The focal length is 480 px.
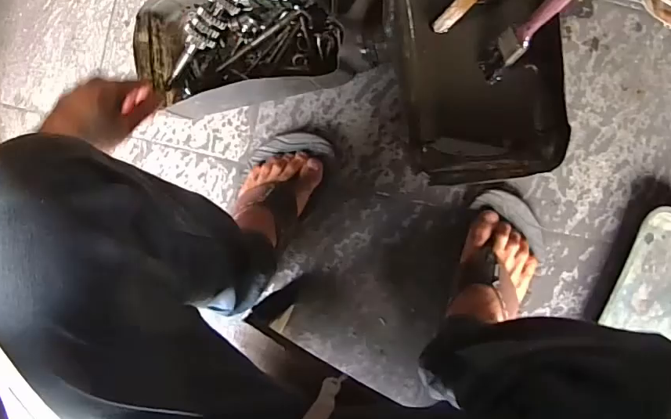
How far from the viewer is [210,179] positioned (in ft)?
2.168

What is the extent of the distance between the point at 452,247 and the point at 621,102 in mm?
284

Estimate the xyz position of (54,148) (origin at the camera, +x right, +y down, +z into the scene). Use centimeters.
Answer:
(-14.4, -2.8, 21.7)

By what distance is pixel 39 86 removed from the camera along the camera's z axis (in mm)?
729

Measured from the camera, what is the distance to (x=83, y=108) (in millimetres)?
366

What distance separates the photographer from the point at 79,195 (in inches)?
8.21

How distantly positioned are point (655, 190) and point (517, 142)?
0.201 meters

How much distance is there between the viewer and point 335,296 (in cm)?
63.4

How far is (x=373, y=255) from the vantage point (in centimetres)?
61.4

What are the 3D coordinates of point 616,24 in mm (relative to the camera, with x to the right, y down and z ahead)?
(366, -219, 507)

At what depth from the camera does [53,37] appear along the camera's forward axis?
28.16 inches

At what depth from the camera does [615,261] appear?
1.759ft

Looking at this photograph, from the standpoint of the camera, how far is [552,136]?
1.737ft

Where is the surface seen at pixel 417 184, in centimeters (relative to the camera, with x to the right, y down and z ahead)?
(10.1, -2.9, 58.9)
